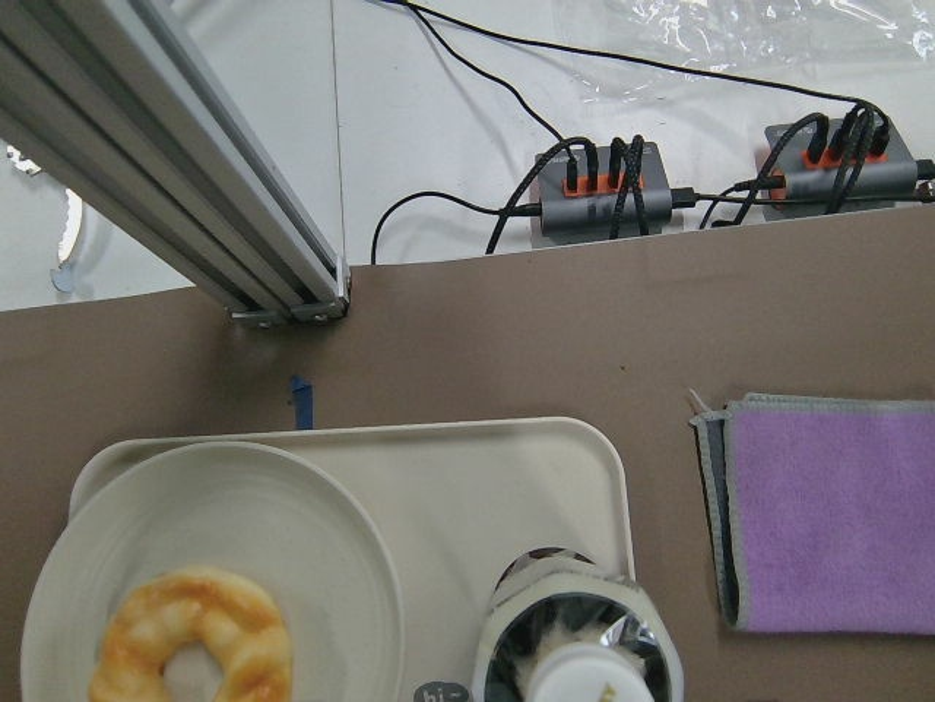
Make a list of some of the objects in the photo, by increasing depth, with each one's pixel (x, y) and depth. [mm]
1. bread ring: [237, 622]; 334 mm
2. purple cloth: [832, 503]; 347 mm
3. white round plate: [269, 516]; 370 mm
4. beige tray: [452, 506]; 371 mm
5. blue tape piece: [303, 392]; 394 mm
6. clear plastic bag: [715, 35]; 558 mm

